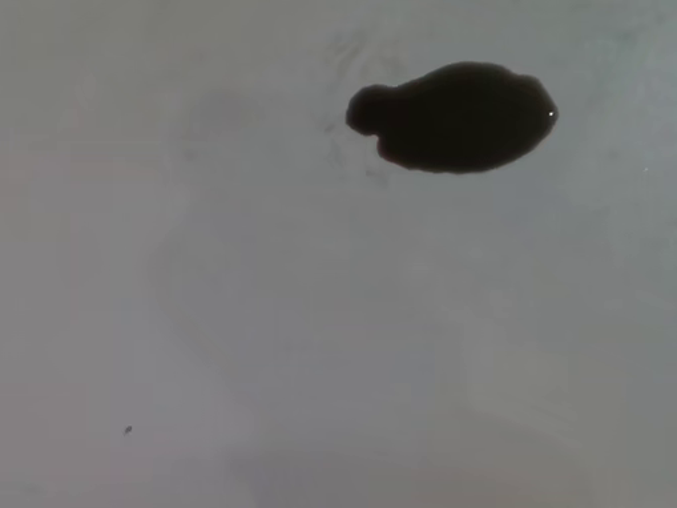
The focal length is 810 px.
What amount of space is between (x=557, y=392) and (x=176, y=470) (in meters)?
0.133

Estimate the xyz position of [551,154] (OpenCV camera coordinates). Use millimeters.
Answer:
(77, -36, 297)

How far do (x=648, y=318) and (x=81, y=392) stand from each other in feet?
0.669

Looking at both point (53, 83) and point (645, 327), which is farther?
point (53, 83)

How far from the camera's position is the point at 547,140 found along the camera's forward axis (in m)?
0.299

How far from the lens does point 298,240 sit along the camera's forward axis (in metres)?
0.311

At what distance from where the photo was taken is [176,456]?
0.937ft

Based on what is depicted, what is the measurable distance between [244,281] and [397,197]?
2.61 inches

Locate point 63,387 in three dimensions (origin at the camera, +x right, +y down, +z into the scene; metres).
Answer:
(-0.106, 0.051, 0.308)

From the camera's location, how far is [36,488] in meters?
0.294

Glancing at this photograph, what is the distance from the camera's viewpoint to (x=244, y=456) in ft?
0.917

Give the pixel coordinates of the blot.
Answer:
[451,116]

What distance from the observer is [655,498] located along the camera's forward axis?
9.62 inches

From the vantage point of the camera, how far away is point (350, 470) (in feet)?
0.883

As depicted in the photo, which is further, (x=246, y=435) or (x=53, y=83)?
(x=53, y=83)

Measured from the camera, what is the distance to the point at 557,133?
30.0 cm
